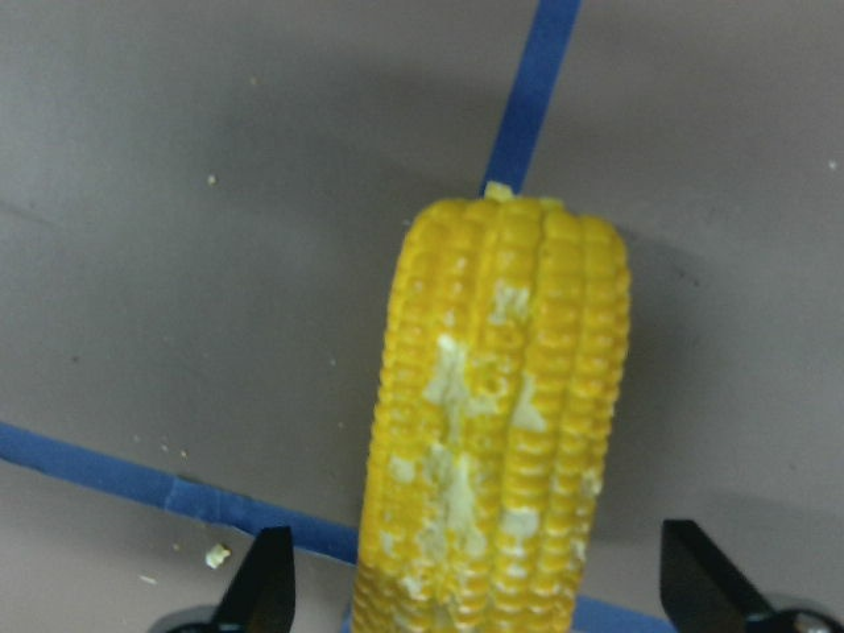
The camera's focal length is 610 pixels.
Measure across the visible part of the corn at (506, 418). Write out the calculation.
Real span ≈ 4.8 cm
Edges: (376, 401), (609, 433)
Apparent span = sqrt((609 - 376)^2 + (433 - 401)^2) = 235 px
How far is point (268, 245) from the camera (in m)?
0.157
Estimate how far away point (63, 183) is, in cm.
15.4
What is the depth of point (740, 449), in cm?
16.5
